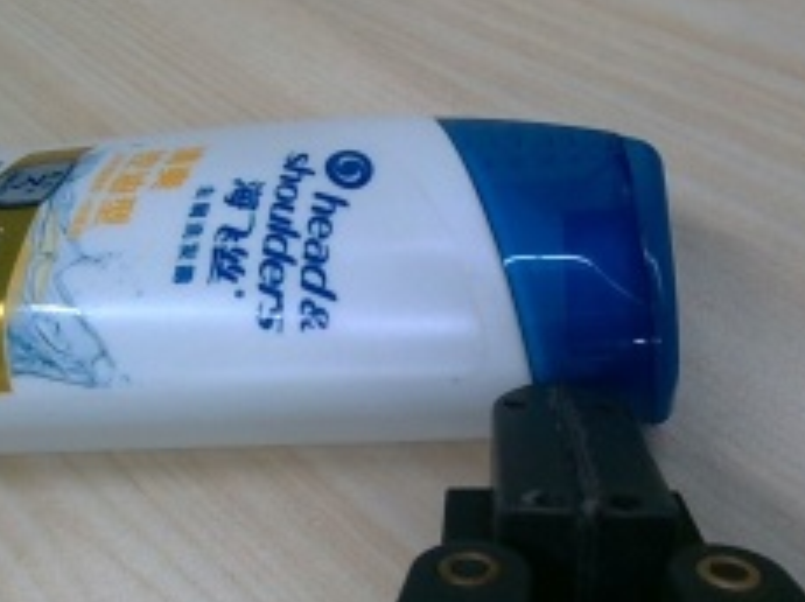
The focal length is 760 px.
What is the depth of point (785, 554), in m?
0.120
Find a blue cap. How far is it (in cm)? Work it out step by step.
Pixel: (568, 183)
Endpoints: (544, 124), (651, 421)
Size in the image = √((651 - 544)² + (421 - 124)²) = 316 px
True size ≈ 4.9 cm
Depth = focal length · true size / size in the image = 760 · 4.9 / 316 = 11.8 cm
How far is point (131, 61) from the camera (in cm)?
18.1
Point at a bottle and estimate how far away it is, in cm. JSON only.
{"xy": [285, 281], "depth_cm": 10.9}
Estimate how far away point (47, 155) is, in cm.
13.0
